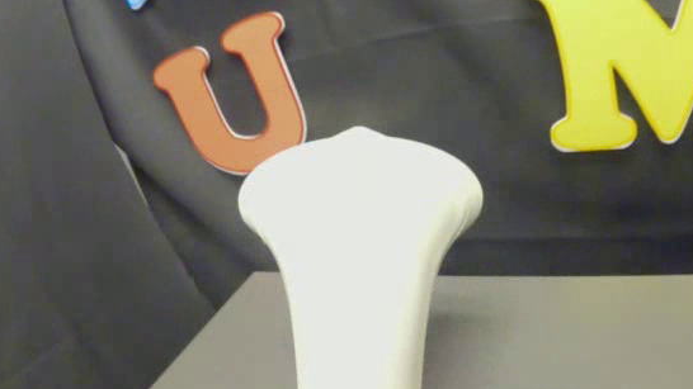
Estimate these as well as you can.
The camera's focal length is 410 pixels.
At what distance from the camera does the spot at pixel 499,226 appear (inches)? ~23.7 in
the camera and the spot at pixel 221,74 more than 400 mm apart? yep
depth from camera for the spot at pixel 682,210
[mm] ~451 mm
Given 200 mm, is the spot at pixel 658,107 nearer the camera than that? nope
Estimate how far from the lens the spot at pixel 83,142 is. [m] ~0.701 m
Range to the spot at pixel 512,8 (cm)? ~44.7 cm
